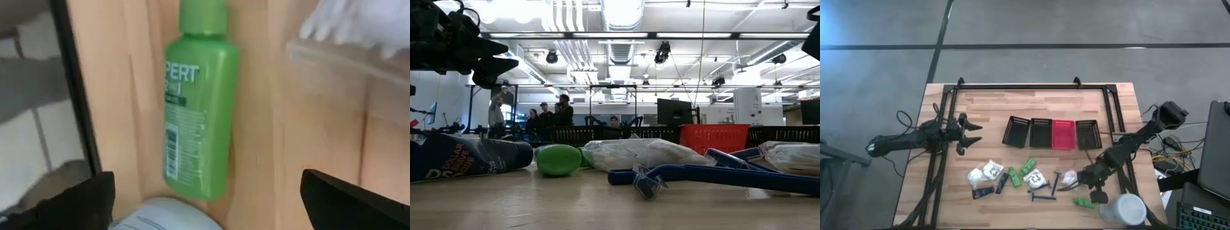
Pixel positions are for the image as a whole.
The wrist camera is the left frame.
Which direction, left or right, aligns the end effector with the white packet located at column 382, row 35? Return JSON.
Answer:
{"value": "right"}
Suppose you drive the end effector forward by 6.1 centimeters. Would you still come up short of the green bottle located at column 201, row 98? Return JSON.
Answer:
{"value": false}
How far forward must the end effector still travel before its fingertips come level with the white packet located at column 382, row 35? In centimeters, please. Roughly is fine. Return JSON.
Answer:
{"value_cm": 1}
